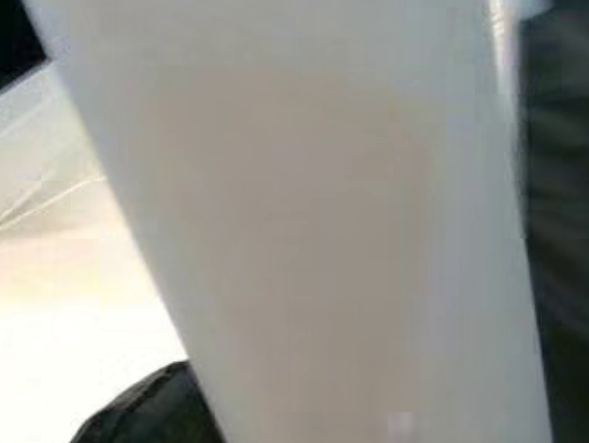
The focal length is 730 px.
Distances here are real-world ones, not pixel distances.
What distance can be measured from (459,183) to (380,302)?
0.013 metres

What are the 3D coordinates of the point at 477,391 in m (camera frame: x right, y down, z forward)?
(0.018, 0.017, 0.071)

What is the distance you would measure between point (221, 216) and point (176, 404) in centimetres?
2.6

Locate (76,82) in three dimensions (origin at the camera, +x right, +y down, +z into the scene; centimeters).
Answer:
(-1.8, -1.2, 6.6)

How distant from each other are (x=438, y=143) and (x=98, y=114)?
0.029 meters

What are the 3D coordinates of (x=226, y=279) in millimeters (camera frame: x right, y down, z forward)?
(-6, 5, 65)

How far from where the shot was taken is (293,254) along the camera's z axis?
0.203ft

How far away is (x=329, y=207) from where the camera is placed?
0.061 meters

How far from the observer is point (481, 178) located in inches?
2.58

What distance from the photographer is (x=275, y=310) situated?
6.4 centimetres

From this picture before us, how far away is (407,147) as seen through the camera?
0.061 metres

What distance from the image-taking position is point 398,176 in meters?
0.061

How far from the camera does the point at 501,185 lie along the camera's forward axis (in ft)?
0.225

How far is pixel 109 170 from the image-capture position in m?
0.069

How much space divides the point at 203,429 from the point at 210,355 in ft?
0.041

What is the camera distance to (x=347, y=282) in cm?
6.3
